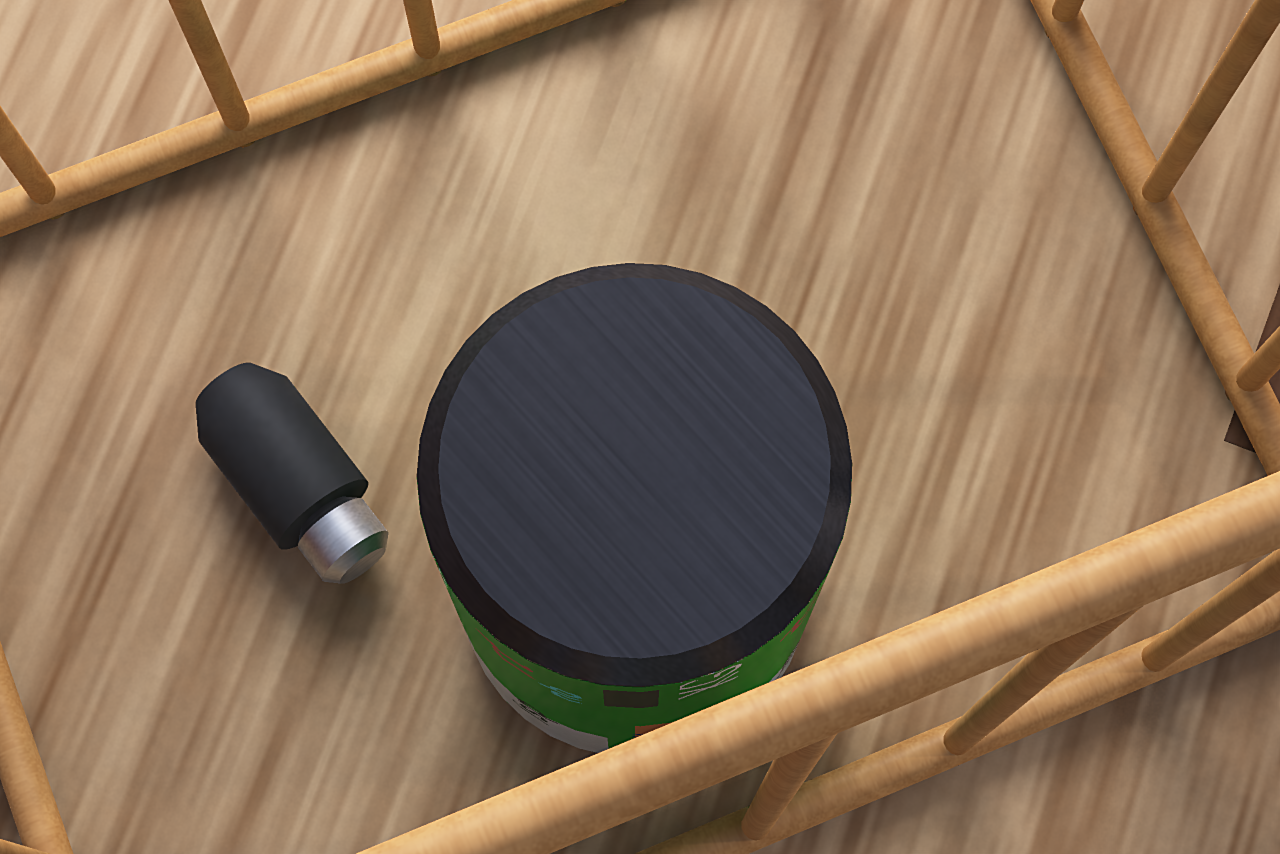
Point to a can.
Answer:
(633, 497)

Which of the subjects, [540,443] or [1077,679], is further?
[1077,679]

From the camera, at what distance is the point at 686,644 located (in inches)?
14.60

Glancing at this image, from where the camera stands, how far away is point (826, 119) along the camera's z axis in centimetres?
51.3

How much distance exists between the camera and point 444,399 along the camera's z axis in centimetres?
38.3

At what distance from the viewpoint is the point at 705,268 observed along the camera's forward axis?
504 mm

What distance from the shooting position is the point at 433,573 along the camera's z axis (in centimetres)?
48.6

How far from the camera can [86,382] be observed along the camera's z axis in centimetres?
49.6

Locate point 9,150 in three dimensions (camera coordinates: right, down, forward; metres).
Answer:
(-0.131, -0.057, 0.467)

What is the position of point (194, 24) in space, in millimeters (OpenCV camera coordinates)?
(-89, -80, 449)

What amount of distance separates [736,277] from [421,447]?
13.9 cm

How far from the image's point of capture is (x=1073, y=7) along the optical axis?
1.643ft

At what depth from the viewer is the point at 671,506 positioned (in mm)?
377

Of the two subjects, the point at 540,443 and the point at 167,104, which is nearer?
the point at 540,443

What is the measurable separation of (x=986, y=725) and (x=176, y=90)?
235 millimetres

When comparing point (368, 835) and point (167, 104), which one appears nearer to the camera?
point (368, 835)

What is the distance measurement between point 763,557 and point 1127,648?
131 millimetres

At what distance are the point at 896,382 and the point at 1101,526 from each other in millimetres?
54
